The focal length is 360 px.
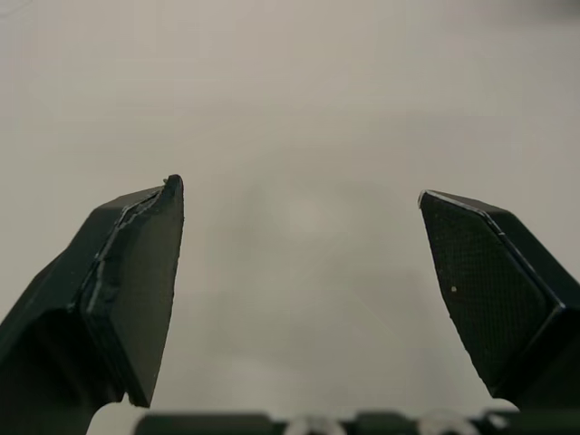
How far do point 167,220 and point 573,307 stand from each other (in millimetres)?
78

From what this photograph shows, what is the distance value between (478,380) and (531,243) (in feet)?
0.118

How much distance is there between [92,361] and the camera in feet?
0.189

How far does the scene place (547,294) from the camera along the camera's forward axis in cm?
5.7

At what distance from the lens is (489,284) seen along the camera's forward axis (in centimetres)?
6.8

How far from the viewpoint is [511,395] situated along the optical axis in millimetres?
66

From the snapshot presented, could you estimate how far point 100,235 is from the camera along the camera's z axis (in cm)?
6.3

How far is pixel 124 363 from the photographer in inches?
2.36

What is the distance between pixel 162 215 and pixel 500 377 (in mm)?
75

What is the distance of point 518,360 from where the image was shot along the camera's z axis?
0.061 meters

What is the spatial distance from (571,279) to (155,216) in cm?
7.7

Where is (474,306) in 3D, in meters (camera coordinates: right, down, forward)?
(0.039, 0.019, 0.074)

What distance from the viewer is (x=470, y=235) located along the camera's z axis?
74 millimetres

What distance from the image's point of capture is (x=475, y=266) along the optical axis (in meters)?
0.073

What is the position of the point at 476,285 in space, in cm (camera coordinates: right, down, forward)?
(3.9, 1.4, 7.3)

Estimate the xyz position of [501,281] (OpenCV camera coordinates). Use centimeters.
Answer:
(3.9, 1.2, 6.5)

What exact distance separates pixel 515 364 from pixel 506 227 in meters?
0.025
